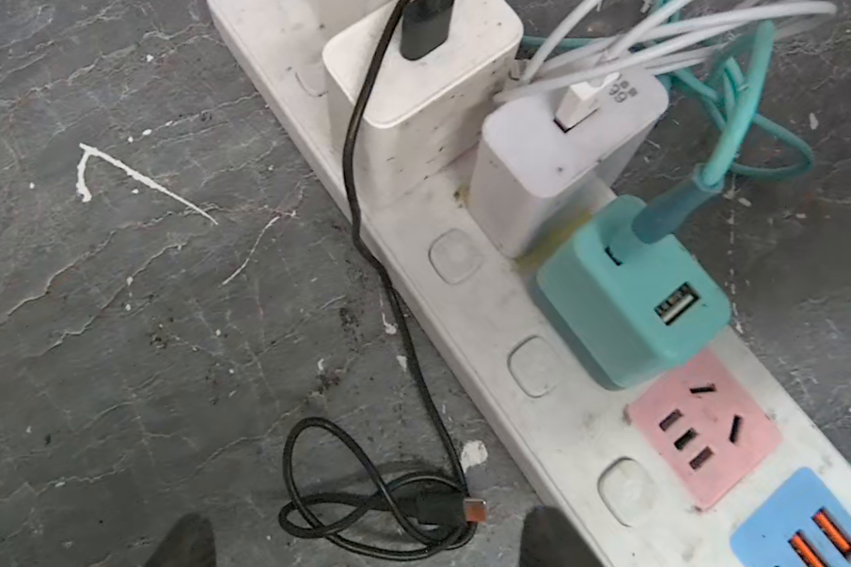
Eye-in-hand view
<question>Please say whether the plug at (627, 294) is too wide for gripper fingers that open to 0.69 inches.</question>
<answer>yes</answer>
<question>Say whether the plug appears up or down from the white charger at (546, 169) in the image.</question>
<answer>down</answer>
